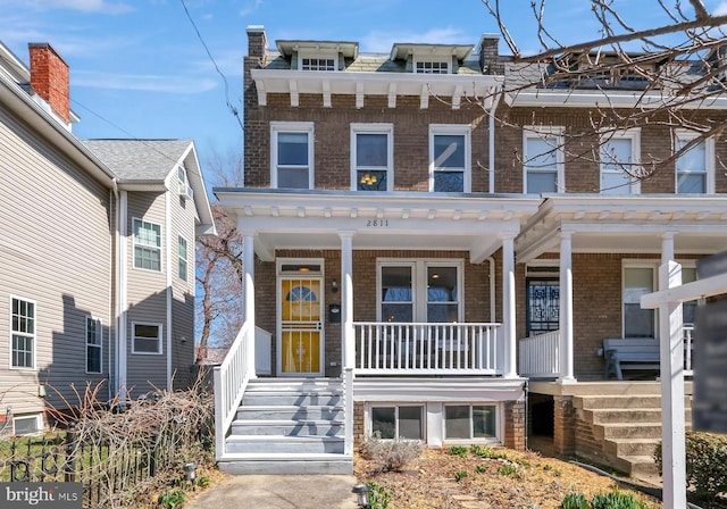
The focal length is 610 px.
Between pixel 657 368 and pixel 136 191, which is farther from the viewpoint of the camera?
pixel 136 191

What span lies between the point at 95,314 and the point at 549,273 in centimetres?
1004

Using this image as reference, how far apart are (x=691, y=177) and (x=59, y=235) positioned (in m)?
13.0

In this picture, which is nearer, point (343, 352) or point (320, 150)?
point (343, 352)

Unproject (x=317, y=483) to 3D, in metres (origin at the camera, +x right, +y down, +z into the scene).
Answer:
(-0.56, 2.78, 7.43)

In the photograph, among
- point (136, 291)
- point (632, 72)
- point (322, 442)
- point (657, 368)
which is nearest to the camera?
point (632, 72)

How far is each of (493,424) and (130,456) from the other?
6150 mm

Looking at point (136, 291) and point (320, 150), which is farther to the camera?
point (136, 291)

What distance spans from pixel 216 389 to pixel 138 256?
26.0ft

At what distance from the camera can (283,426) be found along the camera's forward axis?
347 inches

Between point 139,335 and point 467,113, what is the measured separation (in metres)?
9.33

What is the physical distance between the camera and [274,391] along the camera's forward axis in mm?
9641

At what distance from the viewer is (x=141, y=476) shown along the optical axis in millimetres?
6617

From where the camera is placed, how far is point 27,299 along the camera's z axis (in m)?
11.1

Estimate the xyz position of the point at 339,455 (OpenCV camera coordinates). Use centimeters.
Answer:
(-33, 269, 821)

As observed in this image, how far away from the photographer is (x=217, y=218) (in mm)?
28016

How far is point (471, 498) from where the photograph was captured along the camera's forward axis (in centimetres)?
671

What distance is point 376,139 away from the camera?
41.2ft

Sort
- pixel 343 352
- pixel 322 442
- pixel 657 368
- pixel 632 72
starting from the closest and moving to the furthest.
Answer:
1. pixel 632 72
2. pixel 322 442
3. pixel 343 352
4. pixel 657 368

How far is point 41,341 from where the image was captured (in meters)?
11.5

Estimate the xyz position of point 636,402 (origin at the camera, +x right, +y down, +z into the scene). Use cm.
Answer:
(426, 231, 954)

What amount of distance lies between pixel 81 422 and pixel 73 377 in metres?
7.83

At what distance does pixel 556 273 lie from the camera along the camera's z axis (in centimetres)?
1302
